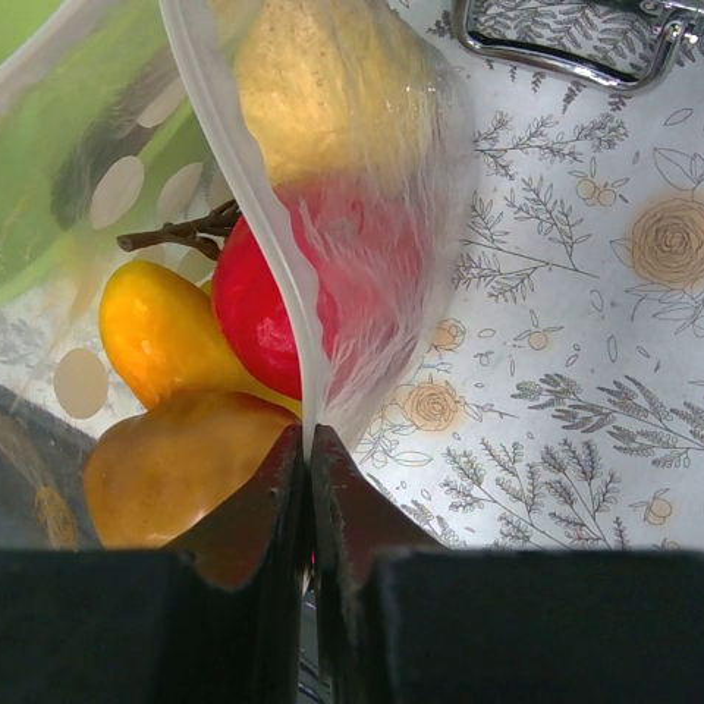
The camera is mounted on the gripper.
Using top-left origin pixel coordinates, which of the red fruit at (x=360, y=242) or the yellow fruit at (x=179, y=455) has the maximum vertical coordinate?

The yellow fruit

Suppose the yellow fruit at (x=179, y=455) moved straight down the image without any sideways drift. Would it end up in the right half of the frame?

No

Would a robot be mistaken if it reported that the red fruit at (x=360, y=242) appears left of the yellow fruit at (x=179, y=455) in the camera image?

Yes

